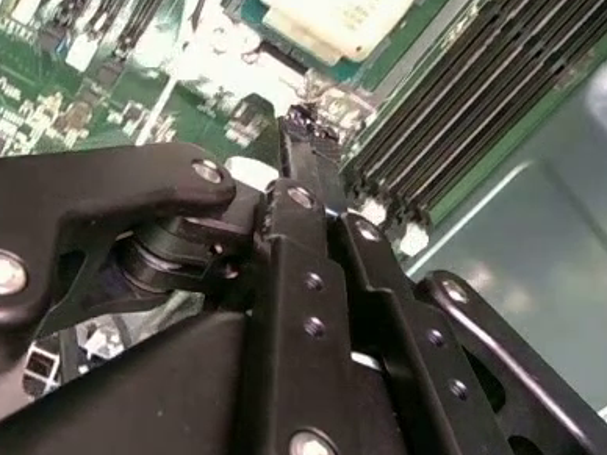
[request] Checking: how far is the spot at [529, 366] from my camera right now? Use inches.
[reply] 4.4
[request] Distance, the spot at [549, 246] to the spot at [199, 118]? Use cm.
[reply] 12.4
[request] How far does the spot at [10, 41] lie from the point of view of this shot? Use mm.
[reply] 199
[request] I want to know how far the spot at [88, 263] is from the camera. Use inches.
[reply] 3.8
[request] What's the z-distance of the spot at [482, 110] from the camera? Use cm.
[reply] 22.0
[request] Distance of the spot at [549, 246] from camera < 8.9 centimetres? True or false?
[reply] False
